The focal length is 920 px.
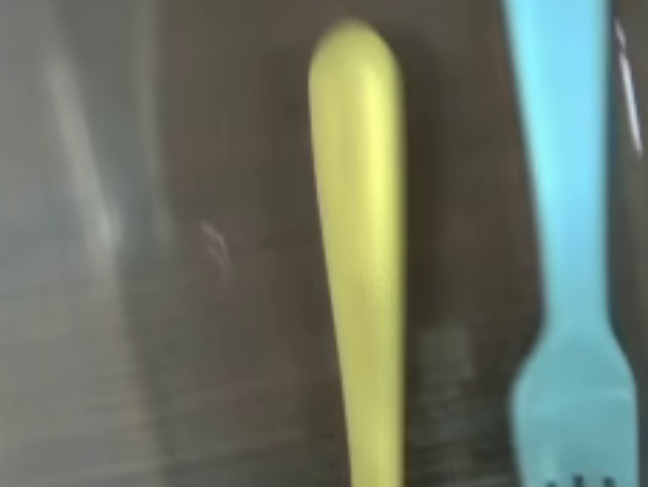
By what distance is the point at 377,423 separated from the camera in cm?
18.8

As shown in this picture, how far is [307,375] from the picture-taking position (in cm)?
19.6

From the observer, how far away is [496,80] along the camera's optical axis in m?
0.187

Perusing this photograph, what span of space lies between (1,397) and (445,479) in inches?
3.80

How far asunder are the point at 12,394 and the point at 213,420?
0.141 feet

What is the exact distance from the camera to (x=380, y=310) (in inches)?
7.30

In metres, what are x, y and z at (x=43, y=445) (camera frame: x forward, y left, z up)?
(0.200, 0.060, -0.043)

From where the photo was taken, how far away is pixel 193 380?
19.7 cm

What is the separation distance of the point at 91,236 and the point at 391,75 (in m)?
0.071

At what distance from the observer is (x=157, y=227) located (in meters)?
0.193

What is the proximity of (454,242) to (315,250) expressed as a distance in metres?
0.029

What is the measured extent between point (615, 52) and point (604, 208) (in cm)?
3.2

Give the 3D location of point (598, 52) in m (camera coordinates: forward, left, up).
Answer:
(0.184, -0.056, 0.039)

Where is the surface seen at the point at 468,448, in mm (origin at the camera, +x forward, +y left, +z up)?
(197, -31, -44)

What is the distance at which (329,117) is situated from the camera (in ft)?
0.599

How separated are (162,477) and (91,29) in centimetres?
9.5

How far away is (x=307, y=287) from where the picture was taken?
194mm

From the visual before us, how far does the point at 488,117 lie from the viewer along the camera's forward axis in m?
0.188
